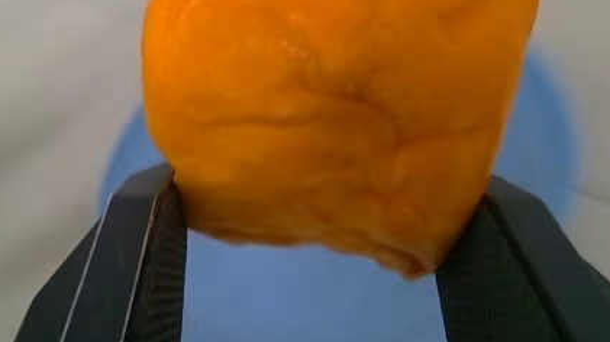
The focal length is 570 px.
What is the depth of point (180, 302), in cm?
8.0
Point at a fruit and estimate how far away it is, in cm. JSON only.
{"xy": [338, 76], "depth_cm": 6.9}
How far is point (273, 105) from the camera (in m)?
0.072
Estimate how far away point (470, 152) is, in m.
0.072
